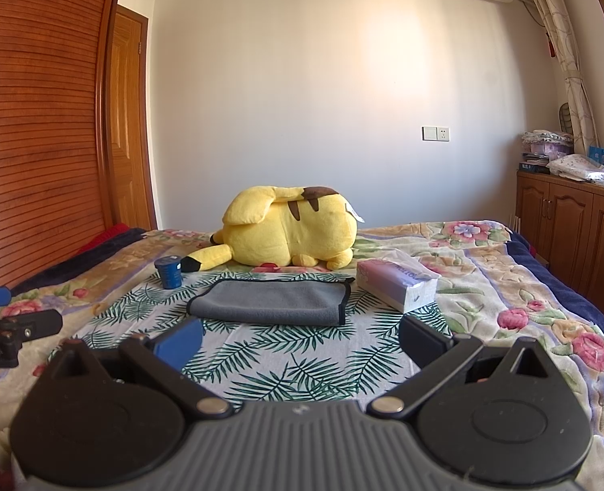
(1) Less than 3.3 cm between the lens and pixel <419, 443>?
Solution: No.
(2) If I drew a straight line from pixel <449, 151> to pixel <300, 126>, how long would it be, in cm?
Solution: It comes to 90.8 cm.
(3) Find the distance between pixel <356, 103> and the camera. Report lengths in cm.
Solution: 159.6 cm, roughly.
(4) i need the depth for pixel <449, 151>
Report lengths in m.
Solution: 1.566 m.
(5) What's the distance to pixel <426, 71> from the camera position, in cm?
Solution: The camera is 145.2 cm from pixel <426, 71>.
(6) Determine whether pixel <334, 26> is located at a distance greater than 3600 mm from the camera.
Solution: No.
